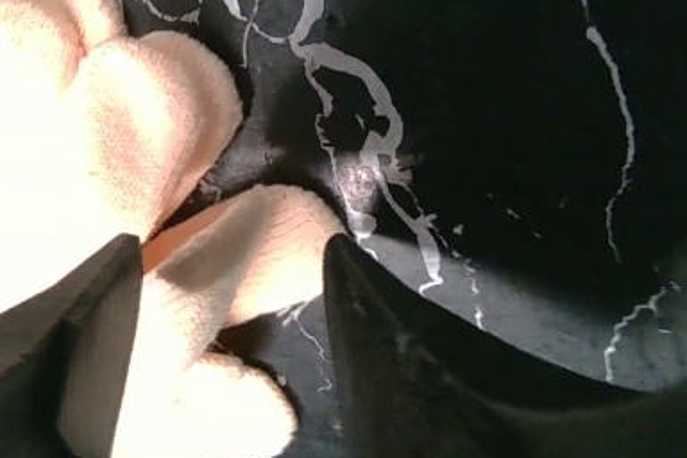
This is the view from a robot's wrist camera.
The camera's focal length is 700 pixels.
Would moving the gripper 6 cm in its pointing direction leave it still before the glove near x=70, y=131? nope
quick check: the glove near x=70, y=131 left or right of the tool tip left
